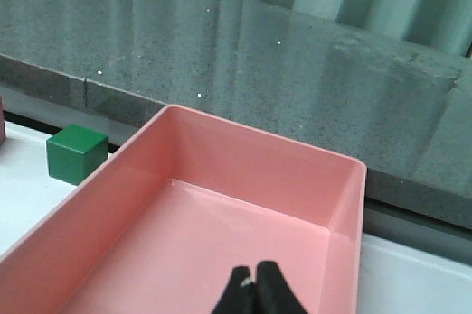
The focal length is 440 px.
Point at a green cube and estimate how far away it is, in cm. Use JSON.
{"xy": [77, 150], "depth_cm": 49.8}
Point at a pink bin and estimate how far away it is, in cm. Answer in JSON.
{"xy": [97, 299], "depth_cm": 39.4}
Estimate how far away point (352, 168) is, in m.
0.501
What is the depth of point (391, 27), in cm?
105.7
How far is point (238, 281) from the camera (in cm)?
10.1
